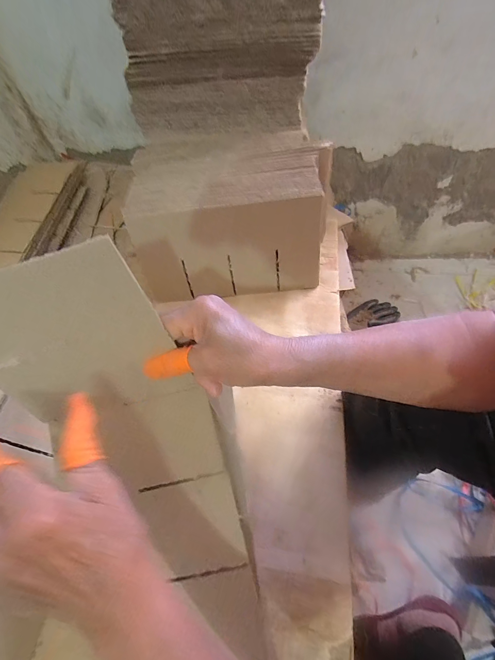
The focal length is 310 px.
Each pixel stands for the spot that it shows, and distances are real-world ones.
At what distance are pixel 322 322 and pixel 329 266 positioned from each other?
0.415ft

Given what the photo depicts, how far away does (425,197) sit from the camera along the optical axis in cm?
90.2

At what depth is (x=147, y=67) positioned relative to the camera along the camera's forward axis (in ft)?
1.635

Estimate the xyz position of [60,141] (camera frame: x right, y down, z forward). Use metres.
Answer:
(-0.480, -0.483, 0.789)

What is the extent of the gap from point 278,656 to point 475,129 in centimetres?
107.3

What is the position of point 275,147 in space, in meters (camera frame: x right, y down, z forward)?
(0.048, -0.313, 0.527)

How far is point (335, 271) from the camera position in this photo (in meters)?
0.600

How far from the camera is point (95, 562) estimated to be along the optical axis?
7.18 inches

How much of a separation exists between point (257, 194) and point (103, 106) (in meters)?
0.533

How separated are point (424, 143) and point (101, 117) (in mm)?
796

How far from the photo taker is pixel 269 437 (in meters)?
0.436

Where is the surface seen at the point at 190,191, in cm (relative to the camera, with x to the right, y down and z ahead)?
(-9.1, -21.9, 48.7)

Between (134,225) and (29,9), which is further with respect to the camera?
(29,9)

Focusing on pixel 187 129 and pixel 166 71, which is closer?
pixel 166 71

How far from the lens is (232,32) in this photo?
455mm

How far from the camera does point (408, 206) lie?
0.934m

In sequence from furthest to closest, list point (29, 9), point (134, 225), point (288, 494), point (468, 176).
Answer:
point (468, 176) > point (29, 9) > point (134, 225) > point (288, 494)

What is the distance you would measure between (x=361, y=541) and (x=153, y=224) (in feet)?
2.465

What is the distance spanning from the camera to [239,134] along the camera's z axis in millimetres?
569

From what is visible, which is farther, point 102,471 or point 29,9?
point 29,9

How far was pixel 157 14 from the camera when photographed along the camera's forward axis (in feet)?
1.452

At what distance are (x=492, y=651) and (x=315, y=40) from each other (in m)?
1.056

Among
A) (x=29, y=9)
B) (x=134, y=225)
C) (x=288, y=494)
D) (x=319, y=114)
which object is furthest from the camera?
(x=319, y=114)
